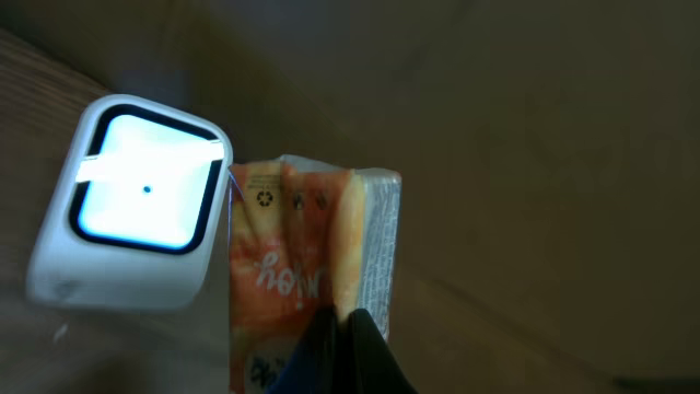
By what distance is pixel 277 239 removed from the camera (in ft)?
0.323

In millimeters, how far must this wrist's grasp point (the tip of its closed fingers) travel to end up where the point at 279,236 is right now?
30

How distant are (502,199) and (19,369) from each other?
0.357 metres

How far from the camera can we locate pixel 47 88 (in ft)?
0.877

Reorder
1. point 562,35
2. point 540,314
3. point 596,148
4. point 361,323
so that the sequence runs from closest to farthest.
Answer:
point 361,323 < point 562,35 < point 596,148 < point 540,314

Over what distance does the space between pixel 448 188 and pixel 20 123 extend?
33.3 cm

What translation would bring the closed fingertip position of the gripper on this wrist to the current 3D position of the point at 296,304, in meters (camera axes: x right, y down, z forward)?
(-0.013, -0.005, 0.002)

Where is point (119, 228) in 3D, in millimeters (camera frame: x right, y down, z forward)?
(-128, 18, 198)

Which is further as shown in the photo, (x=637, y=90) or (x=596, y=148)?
(x=596, y=148)

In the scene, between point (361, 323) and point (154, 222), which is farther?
point (154, 222)

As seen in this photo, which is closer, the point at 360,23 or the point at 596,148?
the point at 360,23

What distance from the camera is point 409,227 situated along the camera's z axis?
374 mm

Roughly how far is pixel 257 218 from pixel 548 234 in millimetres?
323

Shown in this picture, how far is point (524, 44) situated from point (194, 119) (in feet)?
0.683

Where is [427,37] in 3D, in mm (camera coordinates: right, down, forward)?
(50, -97, 218)

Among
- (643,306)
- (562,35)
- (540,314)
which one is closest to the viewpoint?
(562,35)

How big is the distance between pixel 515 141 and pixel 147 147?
9.89 inches

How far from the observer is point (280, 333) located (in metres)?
0.098

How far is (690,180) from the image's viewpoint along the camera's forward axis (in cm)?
25.4

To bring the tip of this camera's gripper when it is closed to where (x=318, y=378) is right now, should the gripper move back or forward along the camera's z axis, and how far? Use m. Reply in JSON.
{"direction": "back", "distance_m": 0.035}

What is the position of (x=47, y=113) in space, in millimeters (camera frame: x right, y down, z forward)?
(-222, -61, 261)

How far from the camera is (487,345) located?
1.431 ft

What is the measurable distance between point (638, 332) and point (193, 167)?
543 millimetres

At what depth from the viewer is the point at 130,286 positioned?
0.212 m

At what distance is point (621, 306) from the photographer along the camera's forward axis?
0.401 metres

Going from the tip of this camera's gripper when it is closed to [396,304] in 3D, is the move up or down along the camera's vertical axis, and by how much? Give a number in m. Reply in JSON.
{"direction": "down", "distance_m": 0.082}

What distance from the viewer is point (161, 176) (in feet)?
0.697
